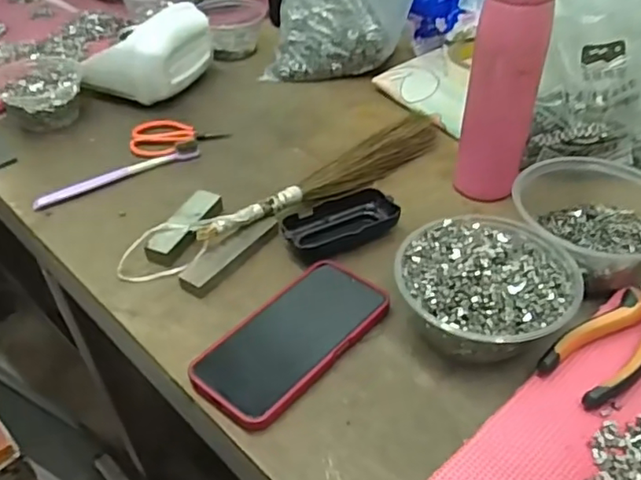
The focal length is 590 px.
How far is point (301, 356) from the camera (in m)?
0.468
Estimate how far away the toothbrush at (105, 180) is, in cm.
64.3
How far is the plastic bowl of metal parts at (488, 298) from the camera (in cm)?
46.8
